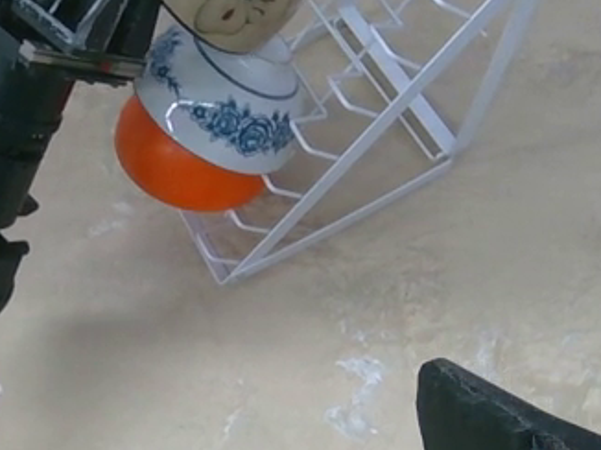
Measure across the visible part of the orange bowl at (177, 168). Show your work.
True span ≈ 9.4 cm
Opposite edges: (117, 129), (239, 208)
Span in pixels = √((239 − 117)² + (208 − 129)²) = 145 px
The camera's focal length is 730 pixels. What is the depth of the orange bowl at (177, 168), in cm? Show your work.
Depth = focal length × true span ÷ span in pixels = 730 × 9.4 ÷ 145 = 47.3 cm
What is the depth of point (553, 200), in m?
0.506
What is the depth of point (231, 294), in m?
0.543
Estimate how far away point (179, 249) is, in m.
0.564
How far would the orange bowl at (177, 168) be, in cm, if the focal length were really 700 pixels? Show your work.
Depth = focal length × true span ÷ span in pixels = 700 × 9.4 ÷ 145 = 45.4 cm
